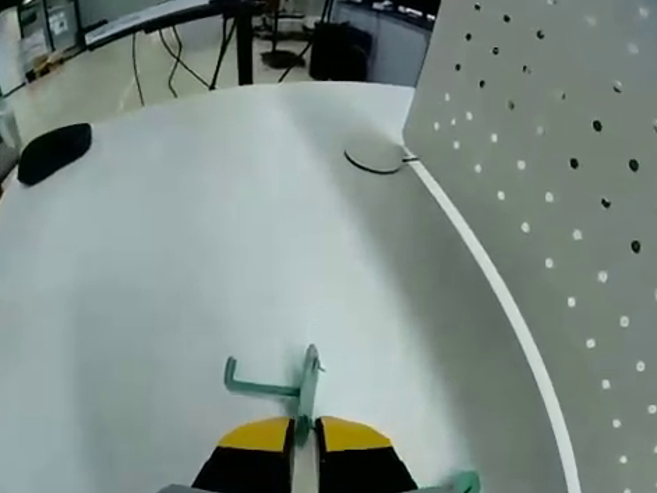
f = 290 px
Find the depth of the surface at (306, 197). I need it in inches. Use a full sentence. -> Relative to the camera, the surface at (306, 197) sits at a depth of 8 in.
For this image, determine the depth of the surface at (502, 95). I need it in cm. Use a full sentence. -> The surface at (502, 95) has a depth from the camera of 14 cm.
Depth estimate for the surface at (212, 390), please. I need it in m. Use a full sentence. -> The surface at (212, 390) appears at a camera distance of 0.12 m.
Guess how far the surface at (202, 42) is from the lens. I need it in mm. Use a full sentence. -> Relative to the camera, the surface at (202, 42) sits at a depth of 2633 mm.
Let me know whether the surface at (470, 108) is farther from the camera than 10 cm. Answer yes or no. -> Yes.
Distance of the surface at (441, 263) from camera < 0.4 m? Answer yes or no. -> Yes.
